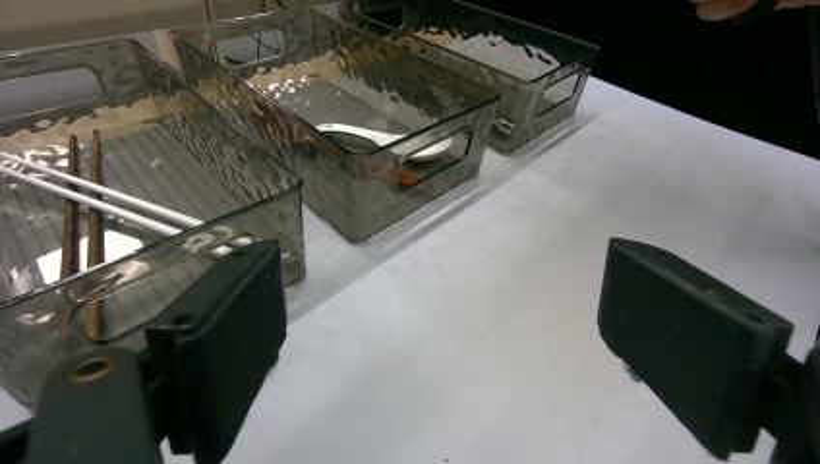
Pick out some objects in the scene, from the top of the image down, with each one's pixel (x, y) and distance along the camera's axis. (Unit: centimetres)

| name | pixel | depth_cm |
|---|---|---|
| clear gray plastic bin | [540, 76] | 37.2 |
| clear gray plastic bin | [376, 132] | 41.7 |
| white spoon | [378, 138] | 38.4 |
| clear gray plastic bin | [165, 145] | 36.6 |
| white chopstick | [184, 221] | 28.3 |
| white chopstick | [157, 227] | 27.9 |
| brown wooden chopstick | [70, 238] | 26.9 |
| brown wooden chopstick | [95, 242] | 26.8 |

